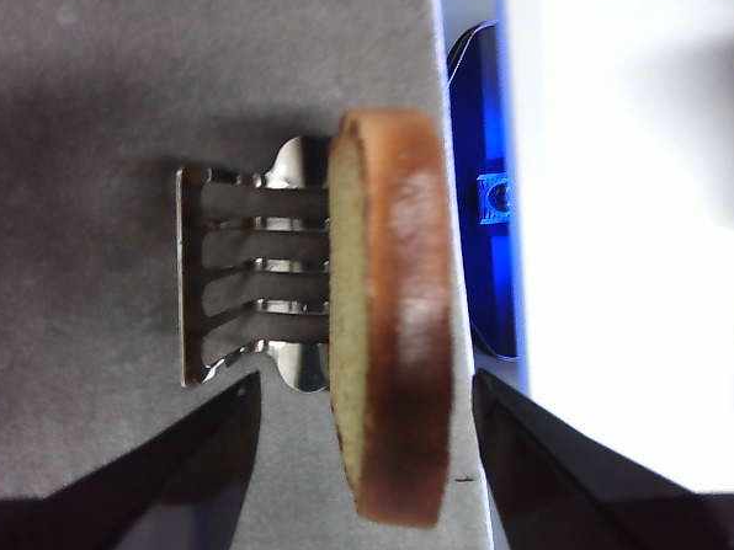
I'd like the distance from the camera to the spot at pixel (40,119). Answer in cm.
26
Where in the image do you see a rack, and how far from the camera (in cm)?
(229,276), 23 centimeters
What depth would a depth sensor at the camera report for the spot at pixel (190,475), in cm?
9
